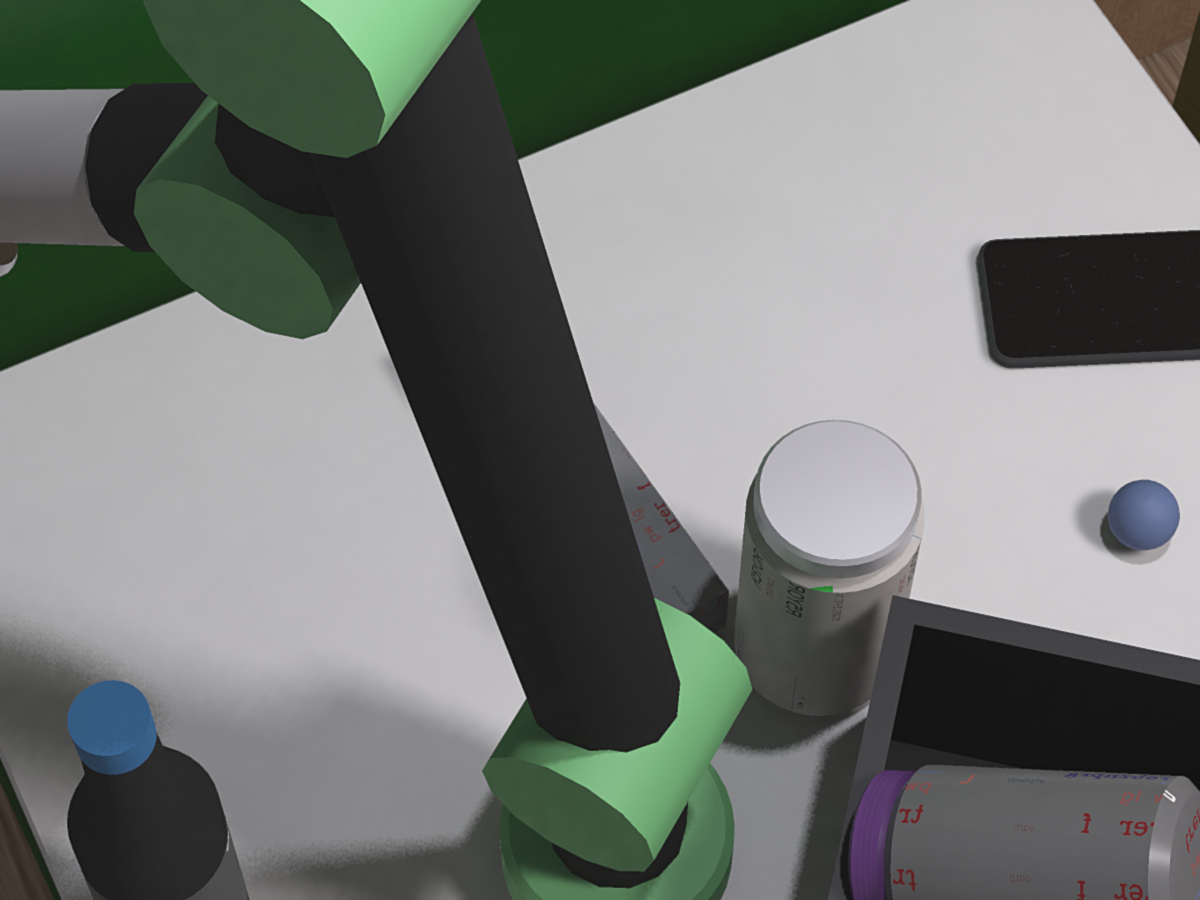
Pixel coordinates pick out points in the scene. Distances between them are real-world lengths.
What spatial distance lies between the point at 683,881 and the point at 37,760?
0.974 feet

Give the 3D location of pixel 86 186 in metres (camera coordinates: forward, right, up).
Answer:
(0.994, -0.175, 0.090)

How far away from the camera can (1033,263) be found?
141.7cm

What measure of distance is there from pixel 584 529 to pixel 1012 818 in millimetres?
221

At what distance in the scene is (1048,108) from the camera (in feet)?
4.833

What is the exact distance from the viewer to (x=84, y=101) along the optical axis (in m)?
1.007

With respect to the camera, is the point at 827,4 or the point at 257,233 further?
the point at 827,4

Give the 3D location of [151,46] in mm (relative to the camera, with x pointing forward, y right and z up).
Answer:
(1412, -218, 196)

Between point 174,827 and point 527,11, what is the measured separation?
1.900 ft

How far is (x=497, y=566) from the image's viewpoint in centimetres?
101.4

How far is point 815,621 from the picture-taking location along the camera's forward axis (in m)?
1.220

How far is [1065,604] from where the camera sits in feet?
4.379

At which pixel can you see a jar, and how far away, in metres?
[825,563], 1.180 metres

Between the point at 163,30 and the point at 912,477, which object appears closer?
the point at 163,30

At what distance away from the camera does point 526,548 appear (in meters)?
0.999

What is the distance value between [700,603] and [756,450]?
110 millimetres

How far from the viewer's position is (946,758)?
129.4 cm
